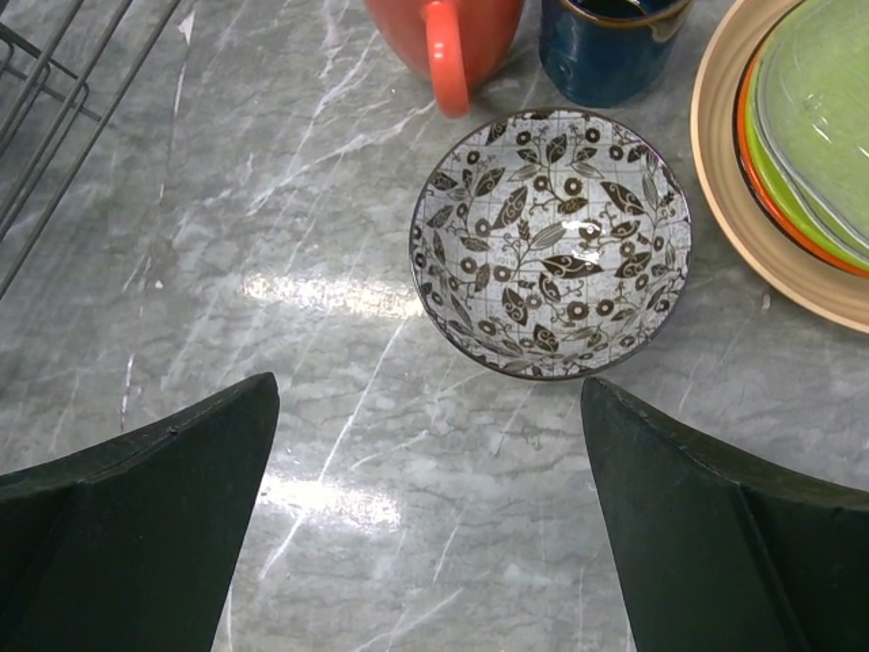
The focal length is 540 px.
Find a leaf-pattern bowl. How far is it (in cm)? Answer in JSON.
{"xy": [550, 230], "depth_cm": 27.0}
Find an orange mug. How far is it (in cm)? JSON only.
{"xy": [454, 41], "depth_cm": 20.5}
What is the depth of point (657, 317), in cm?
21.5
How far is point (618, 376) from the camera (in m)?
0.268
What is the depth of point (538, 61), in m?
0.291
